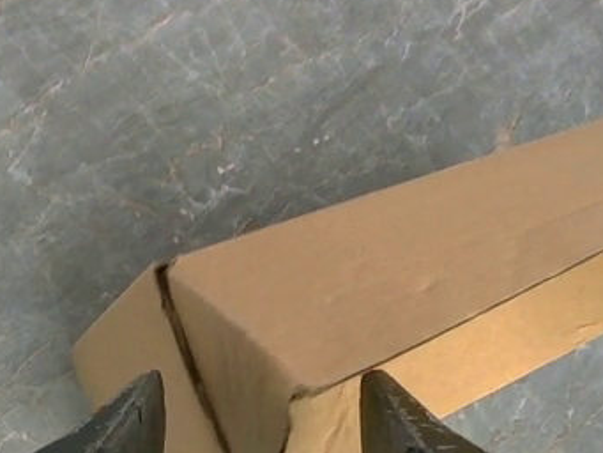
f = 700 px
<question>Distance of pixel <308, 259> from the lens?</question>
<answer>It's about 17.8 cm away.</answer>
<question>how far away is pixel <442, 220> from the camera in this shot</question>
<answer>Maybe 19.6 cm.</answer>
<question>How far from the camera would you say pixel <405, 27> is?</question>
<answer>Roughly 44.6 cm from the viewpoint.</answer>
<question>How far is pixel <396, 305> from me, looking through this camera?</question>
<answer>About 16.5 cm.</answer>
<question>Is it pixel <540, 2> or pixel <329, 138> that's farther from the camera?</question>
<answer>Pixel <540, 2>, I'd say.</answer>
<question>Pixel <396, 305> is how far from pixel <587, 2>?</question>
<answer>Approximately 43.9 cm.</answer>
<question>Is pixel <587, 2> more than 100 cm from where the picture was taken? True or false?</question>
<answer>False.</answer>
